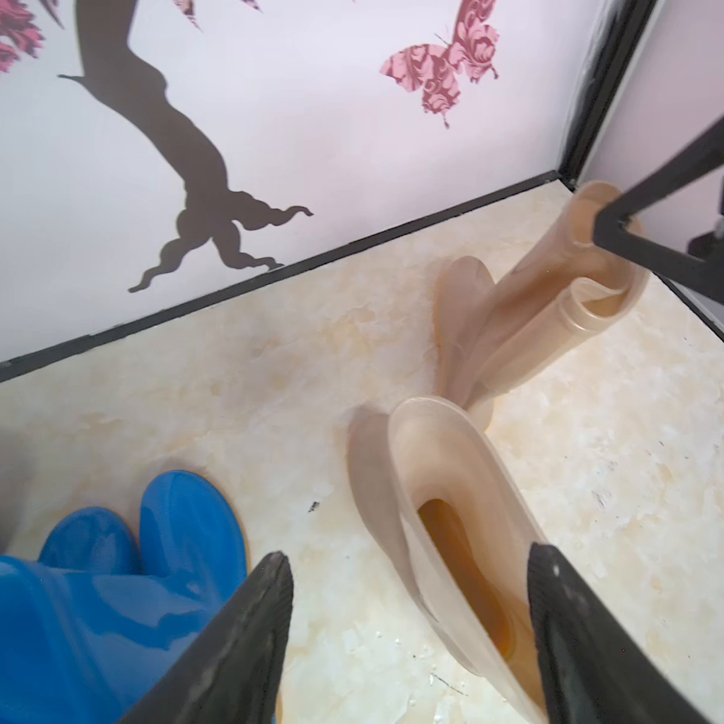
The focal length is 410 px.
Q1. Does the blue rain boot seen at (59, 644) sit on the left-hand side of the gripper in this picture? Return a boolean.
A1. True

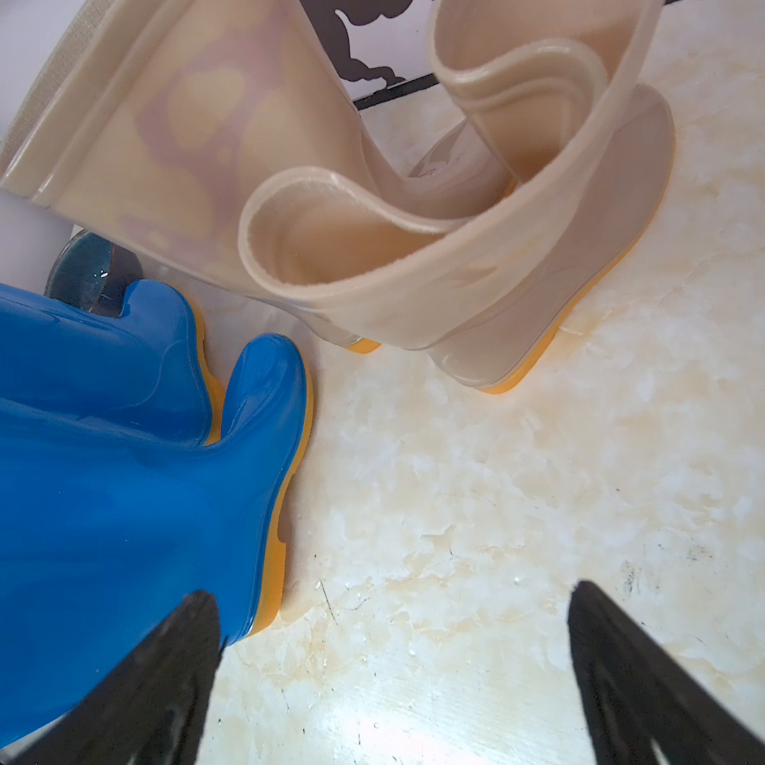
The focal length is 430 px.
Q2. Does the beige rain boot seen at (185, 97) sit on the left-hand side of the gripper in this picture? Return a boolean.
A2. True

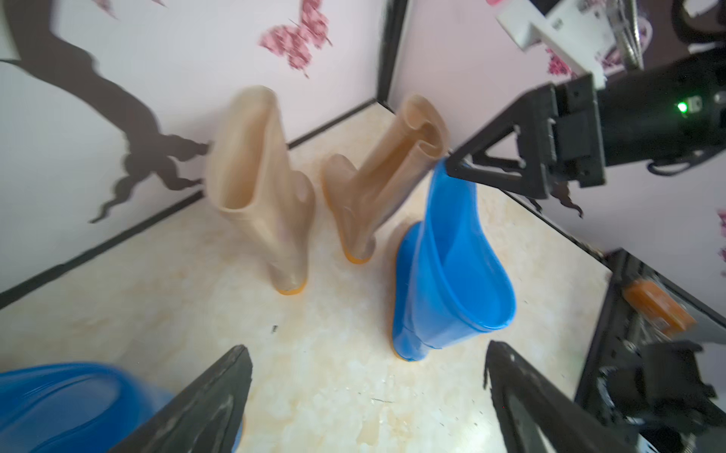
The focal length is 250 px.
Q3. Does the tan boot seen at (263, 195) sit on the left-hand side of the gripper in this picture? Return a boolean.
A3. True

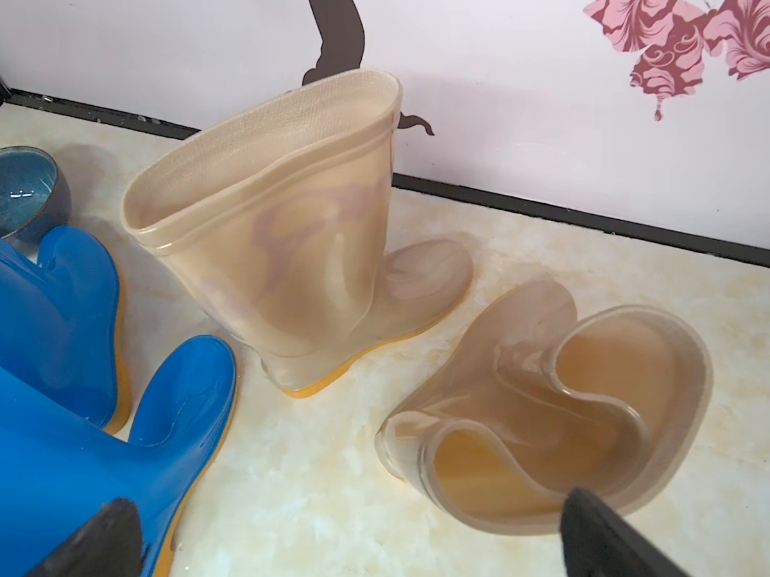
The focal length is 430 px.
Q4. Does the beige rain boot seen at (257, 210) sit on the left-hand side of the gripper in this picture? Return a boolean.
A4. True

